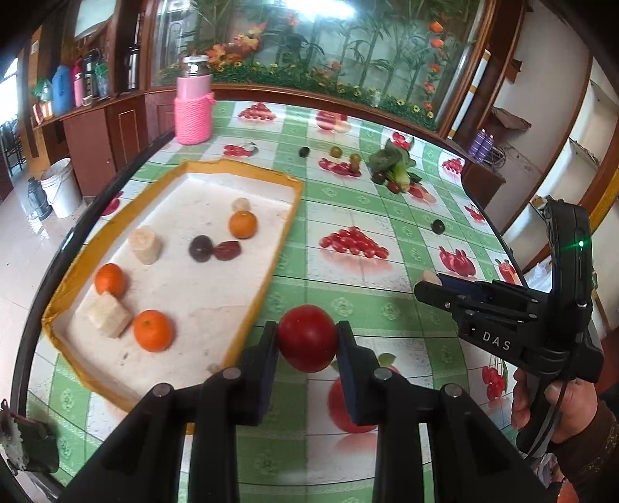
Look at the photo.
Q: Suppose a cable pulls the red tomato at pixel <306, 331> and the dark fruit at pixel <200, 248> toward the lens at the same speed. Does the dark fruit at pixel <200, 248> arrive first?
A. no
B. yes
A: A. no
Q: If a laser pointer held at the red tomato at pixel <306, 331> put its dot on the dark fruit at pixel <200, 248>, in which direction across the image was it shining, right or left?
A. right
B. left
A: B. left
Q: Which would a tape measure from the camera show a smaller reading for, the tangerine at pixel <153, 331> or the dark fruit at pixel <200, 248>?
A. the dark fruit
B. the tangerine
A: B. the tangerine
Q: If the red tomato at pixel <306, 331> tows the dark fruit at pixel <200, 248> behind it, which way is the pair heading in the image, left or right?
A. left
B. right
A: B. right
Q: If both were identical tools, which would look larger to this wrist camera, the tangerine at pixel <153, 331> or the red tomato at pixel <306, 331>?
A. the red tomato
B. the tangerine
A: A. the red tomato
